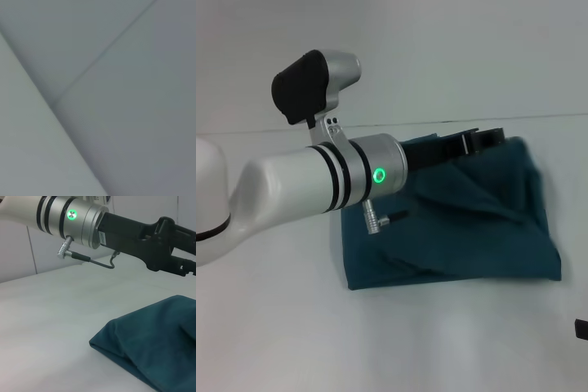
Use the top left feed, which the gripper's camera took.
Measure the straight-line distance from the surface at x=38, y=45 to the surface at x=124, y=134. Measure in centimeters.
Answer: Around 21.6 cm.
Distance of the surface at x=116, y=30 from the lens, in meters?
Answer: 0.801 m.
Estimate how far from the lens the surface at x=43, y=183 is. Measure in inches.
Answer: 24.1 in, roughly.
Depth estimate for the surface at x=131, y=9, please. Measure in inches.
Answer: Estimated at 31.3 in.
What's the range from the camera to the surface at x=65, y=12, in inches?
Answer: Around 33.6 in.
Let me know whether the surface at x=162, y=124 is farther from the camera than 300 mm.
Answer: yes
